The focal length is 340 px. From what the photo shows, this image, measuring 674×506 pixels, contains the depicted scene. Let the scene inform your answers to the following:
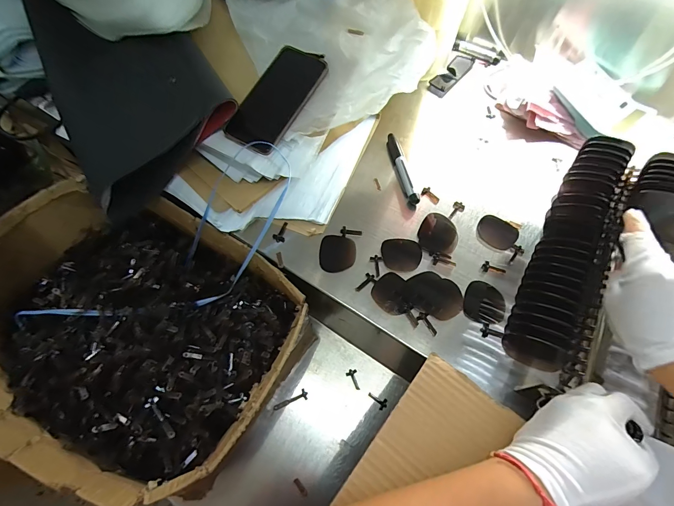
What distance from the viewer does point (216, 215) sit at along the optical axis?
457mm

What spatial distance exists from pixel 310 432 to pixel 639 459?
35.6 centimetres

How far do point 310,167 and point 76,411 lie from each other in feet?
1.399

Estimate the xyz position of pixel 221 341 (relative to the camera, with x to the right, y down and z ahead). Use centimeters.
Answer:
(-14.9, 11.4, 43.4)

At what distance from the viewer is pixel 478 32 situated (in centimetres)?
69.0

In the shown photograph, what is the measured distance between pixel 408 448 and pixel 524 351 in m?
0.223

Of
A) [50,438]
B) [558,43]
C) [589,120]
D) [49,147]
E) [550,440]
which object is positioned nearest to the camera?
[550,440]

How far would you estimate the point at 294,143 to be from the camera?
0.466 meters

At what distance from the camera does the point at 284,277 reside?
0.438 m

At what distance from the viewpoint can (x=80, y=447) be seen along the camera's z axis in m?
0.381

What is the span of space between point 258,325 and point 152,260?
17.9cm

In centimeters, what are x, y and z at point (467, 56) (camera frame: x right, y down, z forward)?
(25.4, -38.4, 65.7)

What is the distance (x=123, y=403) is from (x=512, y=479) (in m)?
0.401

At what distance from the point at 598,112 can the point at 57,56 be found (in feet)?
2.923

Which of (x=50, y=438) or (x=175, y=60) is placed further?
(x=175, y=60)

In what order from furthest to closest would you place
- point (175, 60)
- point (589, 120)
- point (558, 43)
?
1. point (558, 43)
2. point (589, 120)
3. point (175, 60)

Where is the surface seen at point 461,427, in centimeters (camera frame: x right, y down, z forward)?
(11.7, 16.3, 31.4)

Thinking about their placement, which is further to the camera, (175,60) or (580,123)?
(580,123)

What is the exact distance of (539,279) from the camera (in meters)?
0.344

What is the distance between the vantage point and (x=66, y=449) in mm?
374

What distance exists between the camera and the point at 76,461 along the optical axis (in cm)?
37.5

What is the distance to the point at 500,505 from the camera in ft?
0.761

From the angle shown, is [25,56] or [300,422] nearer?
[300,422]
